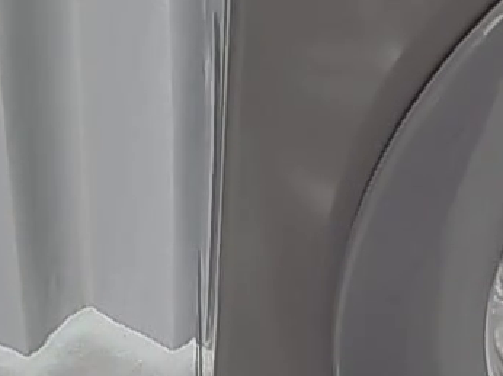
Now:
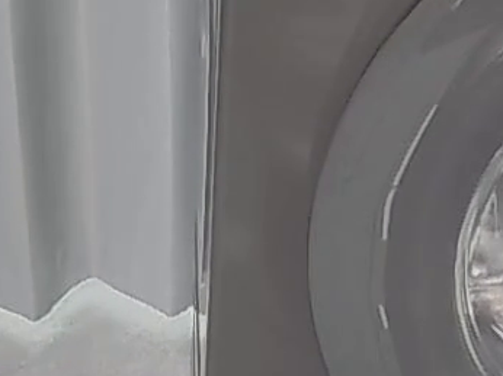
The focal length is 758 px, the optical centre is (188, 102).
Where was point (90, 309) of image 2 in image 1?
[87, 342]
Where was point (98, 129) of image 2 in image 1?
[92, 152]
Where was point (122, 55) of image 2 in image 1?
[119, 74]
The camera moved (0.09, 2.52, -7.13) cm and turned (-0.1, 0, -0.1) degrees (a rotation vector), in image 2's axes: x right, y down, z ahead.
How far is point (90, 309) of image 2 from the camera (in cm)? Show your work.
Same point in image 1: (87, 342)
Lens distortion: too large to triangulate
Estimated depth ≈ 113.6 cm
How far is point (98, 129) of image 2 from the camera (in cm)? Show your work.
Same point in image 1: (92, 152)
Lens distortion: small
With the camera's turn undone = (92, 152) rotated by (0.1, 0, 0.1) degrees = (92, 151)
Disparity in y = 151 − 129 = 22 px
Pixels from centre = 151 − 102 = 49 px
Depth = (focal length × move down − pixels from centre × move ahead) / disparity = (758 × 2.52 − 49 × (-7.13)) / 22 = (1910.16 − (-349.37)) / 22 = 2259.53 / 22 = 102.7 cm
